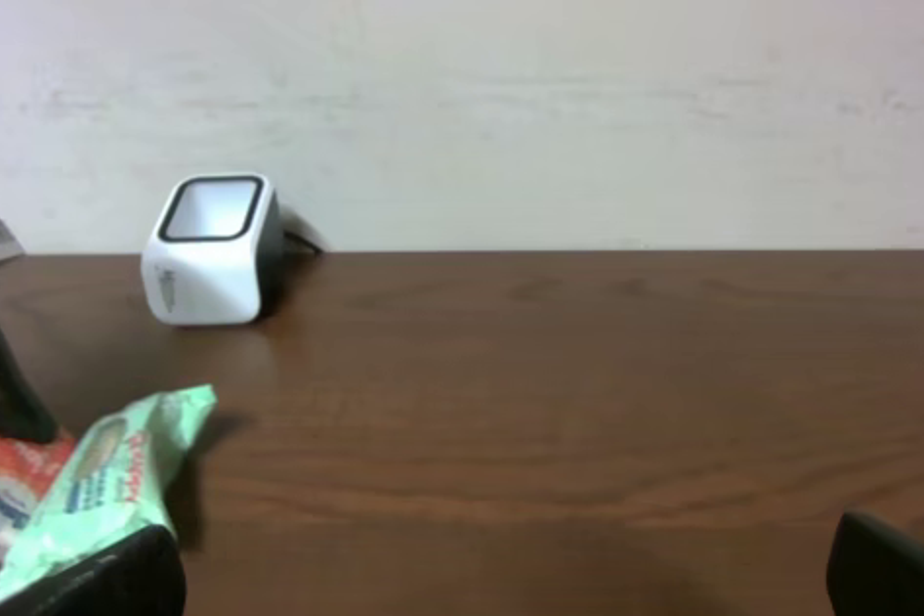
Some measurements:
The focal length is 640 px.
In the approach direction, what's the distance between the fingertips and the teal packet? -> around 0.157m
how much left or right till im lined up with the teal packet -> left 0.178m
